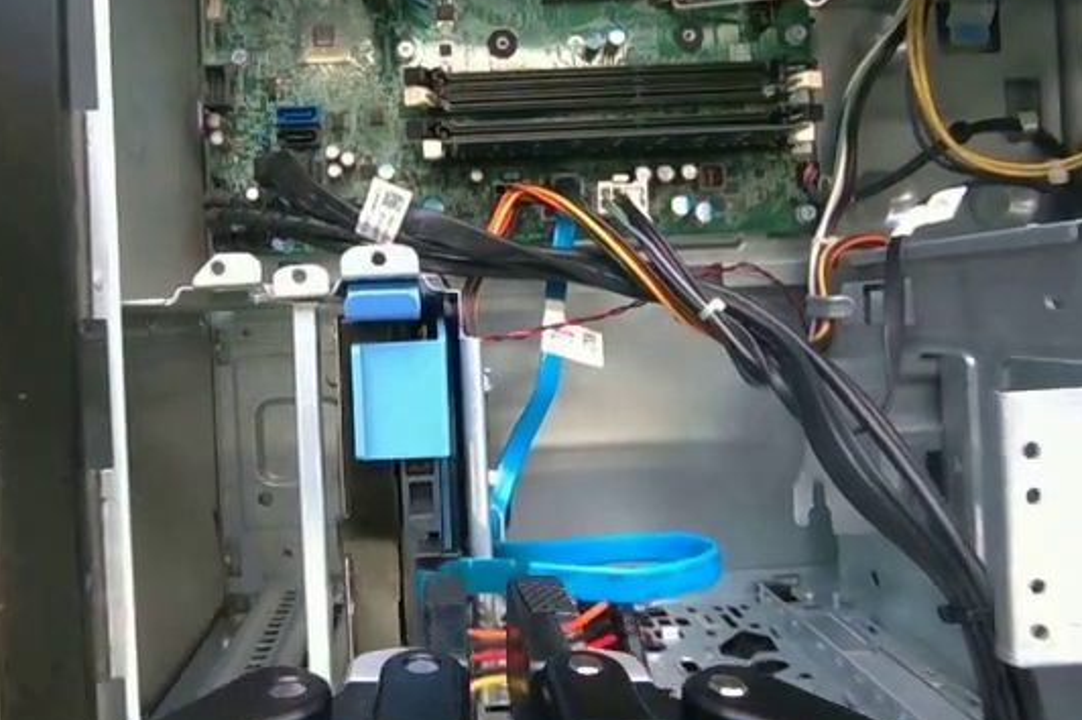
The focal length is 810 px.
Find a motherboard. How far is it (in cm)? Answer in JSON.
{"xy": [444, 13], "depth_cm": 32.1}
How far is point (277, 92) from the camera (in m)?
0.321
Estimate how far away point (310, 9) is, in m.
0.322
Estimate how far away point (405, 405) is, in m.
0.180
